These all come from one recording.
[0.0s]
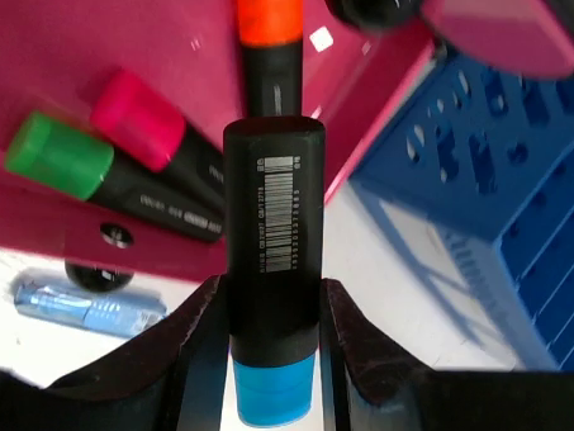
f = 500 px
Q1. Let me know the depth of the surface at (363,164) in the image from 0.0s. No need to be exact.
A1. 14 inches

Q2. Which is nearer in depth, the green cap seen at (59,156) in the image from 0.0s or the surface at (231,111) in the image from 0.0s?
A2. the green cap seen at (59,156) in the image from 0.0s

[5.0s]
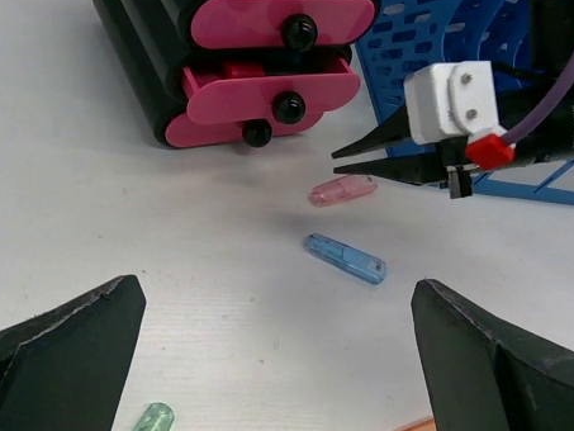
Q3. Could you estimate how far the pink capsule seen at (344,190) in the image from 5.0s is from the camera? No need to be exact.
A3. 21 inches

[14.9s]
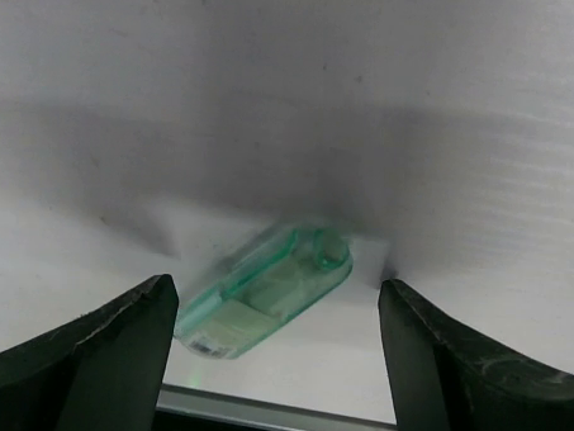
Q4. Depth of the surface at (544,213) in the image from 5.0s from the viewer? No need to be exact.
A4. 26 inches

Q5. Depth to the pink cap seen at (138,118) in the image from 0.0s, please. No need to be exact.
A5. 8 inches

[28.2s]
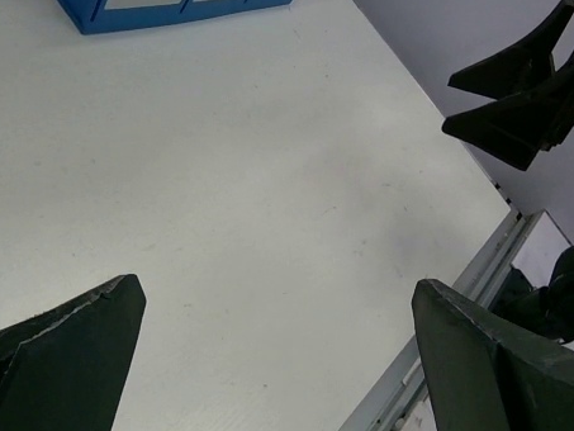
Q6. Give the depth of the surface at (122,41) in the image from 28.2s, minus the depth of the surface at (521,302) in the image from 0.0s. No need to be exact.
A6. 6 inches

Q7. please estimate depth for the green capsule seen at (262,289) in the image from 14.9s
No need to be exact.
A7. 6 inches

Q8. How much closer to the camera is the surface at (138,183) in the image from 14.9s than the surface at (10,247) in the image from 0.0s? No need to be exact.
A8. 2 inches

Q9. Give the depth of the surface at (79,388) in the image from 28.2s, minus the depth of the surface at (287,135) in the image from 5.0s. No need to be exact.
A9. -18 inches

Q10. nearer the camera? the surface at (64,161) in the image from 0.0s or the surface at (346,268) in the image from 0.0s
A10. the surface at (64,161) in the image from 0.0s

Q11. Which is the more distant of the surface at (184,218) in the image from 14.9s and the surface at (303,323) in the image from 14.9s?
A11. the surface at (303,323) in the image from 14.9s

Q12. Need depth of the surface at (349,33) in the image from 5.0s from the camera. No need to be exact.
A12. 18 inches

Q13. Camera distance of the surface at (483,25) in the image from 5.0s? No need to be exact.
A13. 21 inches

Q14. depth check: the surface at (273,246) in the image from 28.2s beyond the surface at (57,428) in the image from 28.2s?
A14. yes

